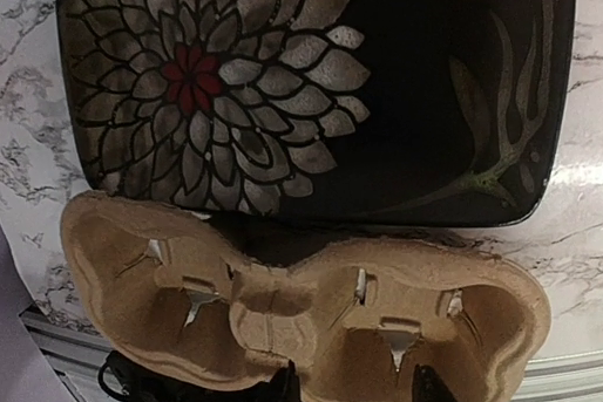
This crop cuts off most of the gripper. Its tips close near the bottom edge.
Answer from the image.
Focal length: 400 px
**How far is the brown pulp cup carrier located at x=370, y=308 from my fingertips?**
Estimated at 96 mm.

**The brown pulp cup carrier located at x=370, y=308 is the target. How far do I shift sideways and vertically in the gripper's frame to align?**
Shift 8 mm right and 49 mm down.

